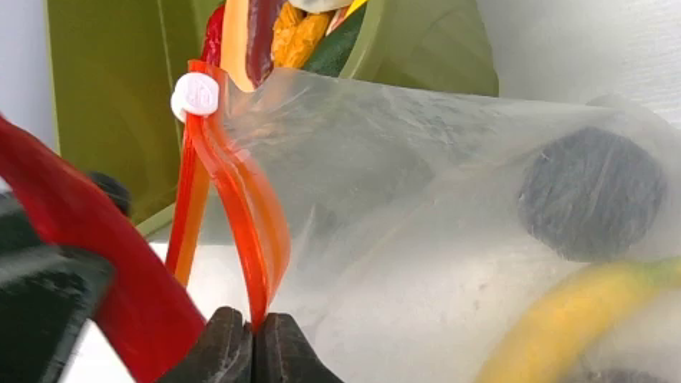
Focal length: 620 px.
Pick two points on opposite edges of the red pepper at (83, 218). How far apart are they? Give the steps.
True size ≈ 1.7 cm
Endpoints: (50, 243), (110, 200)
Size in pixels = √((110 - 50)² + (243 - 200)²) = 74 px
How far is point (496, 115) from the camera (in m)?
0.353
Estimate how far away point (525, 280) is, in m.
0.345
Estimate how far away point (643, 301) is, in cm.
31.5
